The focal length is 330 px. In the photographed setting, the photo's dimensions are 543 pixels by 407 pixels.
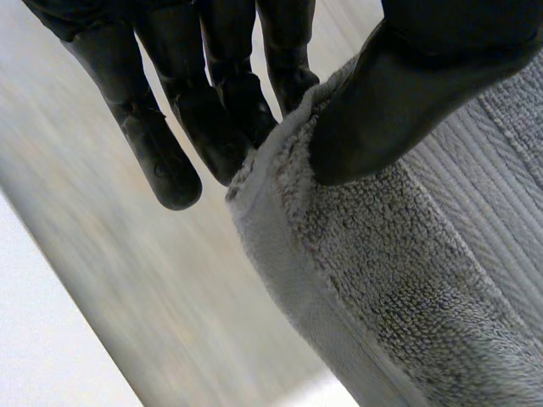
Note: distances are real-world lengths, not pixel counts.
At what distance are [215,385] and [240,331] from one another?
0.091m

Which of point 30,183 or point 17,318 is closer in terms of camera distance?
point 17,318

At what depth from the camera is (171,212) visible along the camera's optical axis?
1.648 ft

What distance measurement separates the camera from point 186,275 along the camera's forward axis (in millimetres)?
503

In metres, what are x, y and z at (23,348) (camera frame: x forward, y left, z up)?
(0.363, 0.274, -0.156)

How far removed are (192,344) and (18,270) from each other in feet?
0.833

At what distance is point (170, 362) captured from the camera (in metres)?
0.501

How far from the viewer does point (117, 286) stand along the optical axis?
0.498 m

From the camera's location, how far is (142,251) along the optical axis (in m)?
0.500

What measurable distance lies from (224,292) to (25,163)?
353 mm

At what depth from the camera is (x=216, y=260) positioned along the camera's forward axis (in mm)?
505

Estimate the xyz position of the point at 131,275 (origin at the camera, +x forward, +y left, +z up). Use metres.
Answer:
(0.499, 0.212, -0.104)

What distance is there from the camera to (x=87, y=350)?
44.8 cm

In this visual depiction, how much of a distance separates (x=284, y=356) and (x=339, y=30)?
0.511m

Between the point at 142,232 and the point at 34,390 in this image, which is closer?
the point at 34,390

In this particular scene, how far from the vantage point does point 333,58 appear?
51.5cm

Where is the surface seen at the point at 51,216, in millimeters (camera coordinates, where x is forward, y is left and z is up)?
(493, 330, -15)

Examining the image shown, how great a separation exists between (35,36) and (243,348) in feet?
1.841

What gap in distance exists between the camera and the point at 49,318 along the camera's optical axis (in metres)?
0.420

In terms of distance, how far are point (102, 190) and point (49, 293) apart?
0.158 m

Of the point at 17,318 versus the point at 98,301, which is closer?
the point at 17,318
